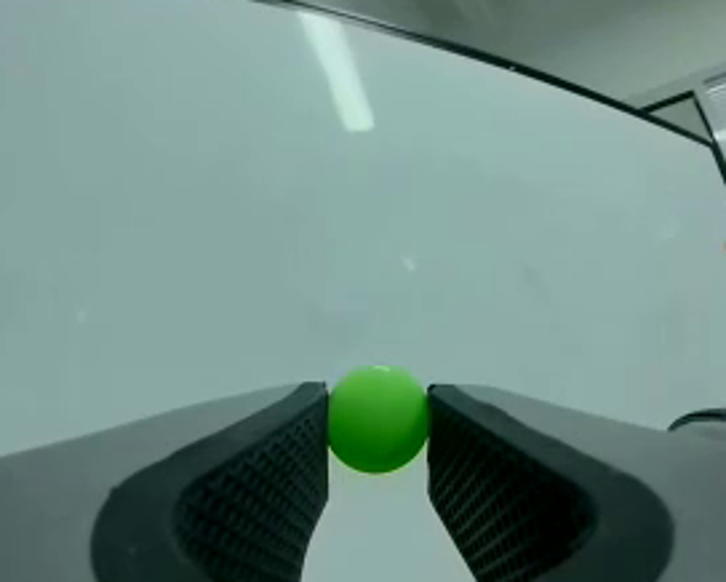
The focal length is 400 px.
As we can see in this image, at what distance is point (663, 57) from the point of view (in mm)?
1547

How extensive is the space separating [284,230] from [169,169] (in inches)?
4.02

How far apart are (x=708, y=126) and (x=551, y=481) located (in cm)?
216.5

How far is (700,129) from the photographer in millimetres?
1426

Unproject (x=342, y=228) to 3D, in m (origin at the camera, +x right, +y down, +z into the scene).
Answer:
(-0.017, -0.051, 0.328)

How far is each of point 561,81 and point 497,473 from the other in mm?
603

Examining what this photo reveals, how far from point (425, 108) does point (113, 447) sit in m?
0.407

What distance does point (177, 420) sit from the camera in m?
0.084

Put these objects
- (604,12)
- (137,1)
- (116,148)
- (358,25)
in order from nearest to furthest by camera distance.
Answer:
(116,148)
(137,1)
(358,25)
(604,12)

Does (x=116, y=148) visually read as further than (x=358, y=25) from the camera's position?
No

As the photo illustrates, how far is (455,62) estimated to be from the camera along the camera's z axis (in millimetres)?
428

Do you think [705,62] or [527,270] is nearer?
[527,270]

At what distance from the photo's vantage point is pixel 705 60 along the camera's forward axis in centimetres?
139.2

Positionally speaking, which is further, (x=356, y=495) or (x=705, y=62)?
(x=705, y=62)

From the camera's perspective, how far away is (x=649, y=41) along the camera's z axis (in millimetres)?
1580

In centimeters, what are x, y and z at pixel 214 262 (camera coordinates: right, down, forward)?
(-10.7, -1.8, 28.5)

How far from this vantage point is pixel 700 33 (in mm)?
1382

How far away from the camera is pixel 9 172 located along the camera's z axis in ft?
0.776

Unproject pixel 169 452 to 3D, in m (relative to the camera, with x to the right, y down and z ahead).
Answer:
(-0.036, 0.031, 0.073)

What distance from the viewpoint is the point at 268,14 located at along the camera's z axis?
0.347 metres

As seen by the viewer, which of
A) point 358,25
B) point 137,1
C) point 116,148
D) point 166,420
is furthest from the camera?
point 358,25

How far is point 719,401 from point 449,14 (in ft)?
9.044

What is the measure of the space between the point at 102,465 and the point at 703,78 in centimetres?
231.7
